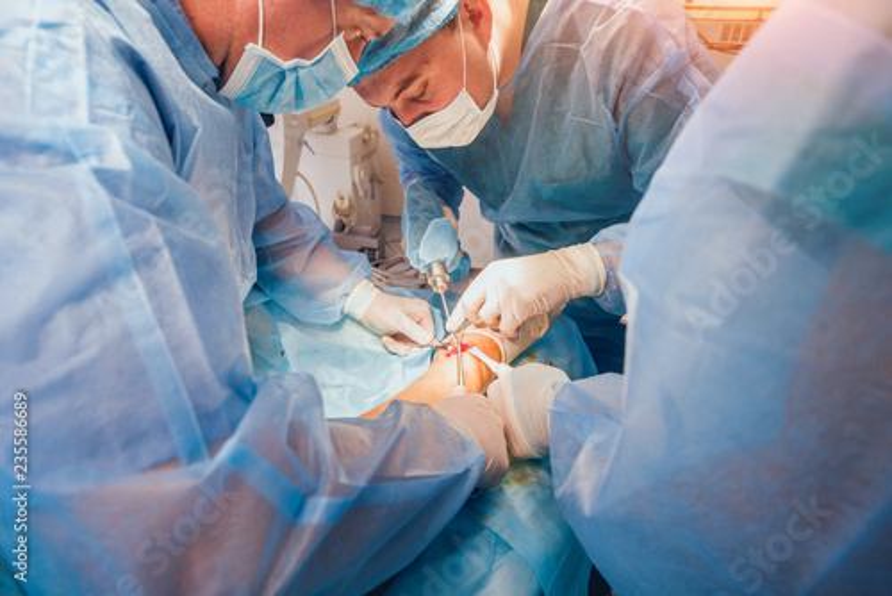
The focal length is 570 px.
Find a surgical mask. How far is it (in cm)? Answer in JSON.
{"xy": [455, 115], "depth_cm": 67.7}
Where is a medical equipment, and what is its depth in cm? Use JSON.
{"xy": [336, 175], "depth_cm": 127.3}
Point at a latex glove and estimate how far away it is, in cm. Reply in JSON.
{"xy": [528, 288], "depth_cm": 64.4}
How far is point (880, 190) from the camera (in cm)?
28.6
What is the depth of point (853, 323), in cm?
29.6
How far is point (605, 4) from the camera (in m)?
0.646
